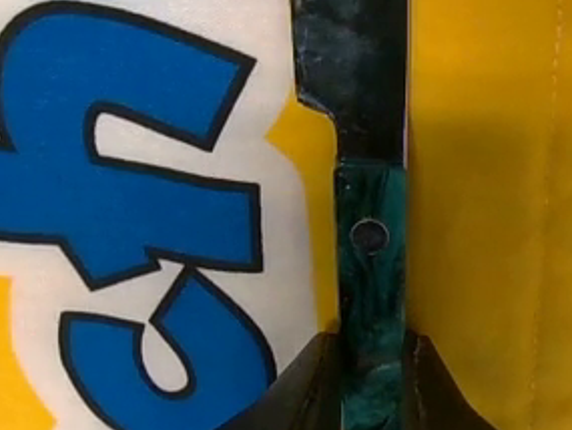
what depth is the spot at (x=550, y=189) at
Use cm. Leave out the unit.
12.4
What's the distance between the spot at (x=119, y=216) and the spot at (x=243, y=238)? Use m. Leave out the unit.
0.023
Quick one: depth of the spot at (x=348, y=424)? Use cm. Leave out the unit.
14.4
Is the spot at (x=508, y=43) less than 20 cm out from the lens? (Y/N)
Y.
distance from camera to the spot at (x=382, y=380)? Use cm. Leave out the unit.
13.9
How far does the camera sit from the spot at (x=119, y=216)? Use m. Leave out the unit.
0.145
